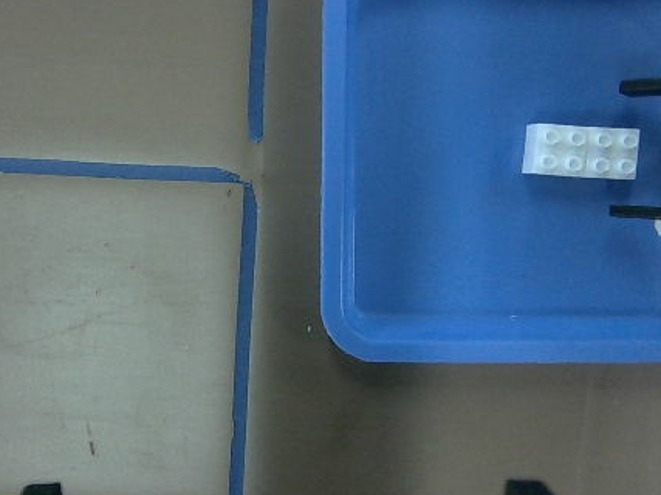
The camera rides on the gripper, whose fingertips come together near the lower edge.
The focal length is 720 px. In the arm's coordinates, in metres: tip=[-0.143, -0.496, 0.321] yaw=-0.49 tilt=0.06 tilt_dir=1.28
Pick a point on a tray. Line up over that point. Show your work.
Tray: pixel (431, 308)
Spot straight below the gripper: (259, 290)
Error right in the picture ≈ 0.116 m
Error up in the picture ≈ -0.014 m
Picture right, in the arm's axes = (cos(yaw), sin(yaw)) = (cos(-0.49), sin(-0.49)) = (0.882, -0.471)
Picture up, in the arm's axes = (-sin(yaw), cos(yaw)) = (0.471, 0.882)
Move = error right * picture right + error up * picture up = 0.116 * (0.882, -0.471) + (-0.014) * (0.471, 0.882) = (0.096, -0.067) m
Target = tip + move = (-0.143, -0.496) + (0.096, -0.067) = (-0.047, -0.563) m
Distance to move = sqrt(0.096^2 + (-0.067)^2) = 0.117 m
Lined up already (within 0.02 m)? 0.117 >= 0.02, so no
